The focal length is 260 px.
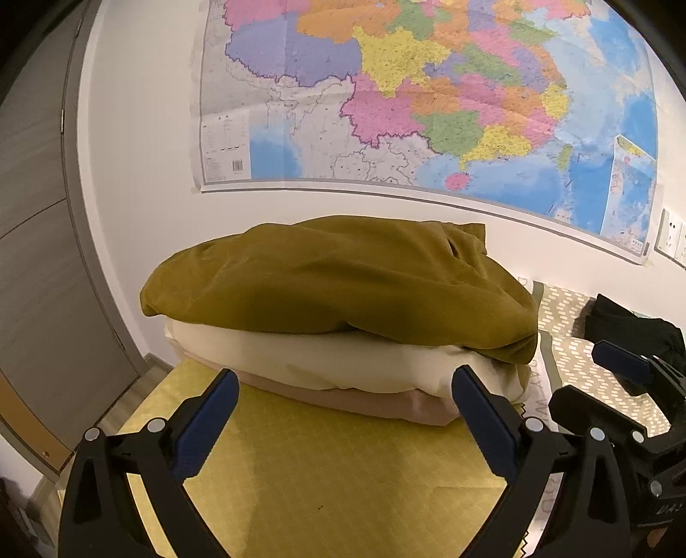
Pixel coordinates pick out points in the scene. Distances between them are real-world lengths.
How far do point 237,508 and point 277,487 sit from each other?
3.9 centimetres

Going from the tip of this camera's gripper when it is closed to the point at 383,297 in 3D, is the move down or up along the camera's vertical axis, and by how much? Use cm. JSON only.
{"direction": "up", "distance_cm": 3.7}

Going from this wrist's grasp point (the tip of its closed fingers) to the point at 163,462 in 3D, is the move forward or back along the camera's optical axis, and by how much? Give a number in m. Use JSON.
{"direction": "back", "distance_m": 0.081}

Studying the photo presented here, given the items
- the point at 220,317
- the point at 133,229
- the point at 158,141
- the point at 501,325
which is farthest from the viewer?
the point at 133,229

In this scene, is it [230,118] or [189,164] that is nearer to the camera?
[230,118]

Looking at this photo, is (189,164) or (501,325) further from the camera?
(189,164)

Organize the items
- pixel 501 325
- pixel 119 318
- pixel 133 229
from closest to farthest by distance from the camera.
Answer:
pixel 501 325
pixel 133 229
pixel 119 318

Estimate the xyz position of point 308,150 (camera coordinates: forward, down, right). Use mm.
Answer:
(373, -238, -52)

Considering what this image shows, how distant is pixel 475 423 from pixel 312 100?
0.436 metres

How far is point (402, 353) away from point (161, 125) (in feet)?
2.084

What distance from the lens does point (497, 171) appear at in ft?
1.017

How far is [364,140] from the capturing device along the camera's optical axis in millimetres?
343

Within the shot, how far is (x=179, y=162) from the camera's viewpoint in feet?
1.411

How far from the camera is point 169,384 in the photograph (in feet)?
0.811

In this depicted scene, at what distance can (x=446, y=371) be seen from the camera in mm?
192

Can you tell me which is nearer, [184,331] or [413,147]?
[184,331]

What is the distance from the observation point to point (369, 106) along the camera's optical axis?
311 millimetres

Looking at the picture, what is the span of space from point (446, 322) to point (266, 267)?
0.171 m

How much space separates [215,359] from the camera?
0.830ft

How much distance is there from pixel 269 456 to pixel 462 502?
16.7 cm

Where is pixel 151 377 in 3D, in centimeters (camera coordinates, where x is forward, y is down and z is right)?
(105.9, 39.1, -96.1)

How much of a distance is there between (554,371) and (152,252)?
2.991 ft

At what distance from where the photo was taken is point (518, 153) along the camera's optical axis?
28.2cm

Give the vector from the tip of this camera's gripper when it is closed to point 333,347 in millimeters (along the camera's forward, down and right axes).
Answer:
(77, 3, -5)

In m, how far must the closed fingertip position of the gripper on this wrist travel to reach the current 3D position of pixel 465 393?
0.062

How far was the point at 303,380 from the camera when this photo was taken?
216 mm

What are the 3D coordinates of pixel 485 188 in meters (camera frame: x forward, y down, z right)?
(0.330, -0.167, 0.218)
